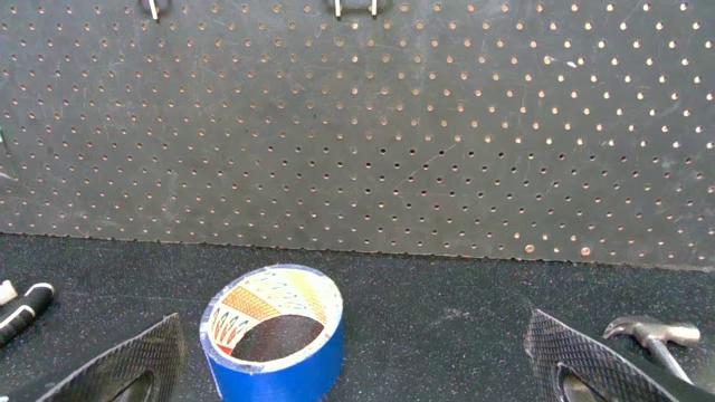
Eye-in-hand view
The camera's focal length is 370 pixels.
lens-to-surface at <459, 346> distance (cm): 26.8
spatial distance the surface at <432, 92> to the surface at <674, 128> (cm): 19.7
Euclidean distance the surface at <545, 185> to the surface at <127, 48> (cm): 38.3
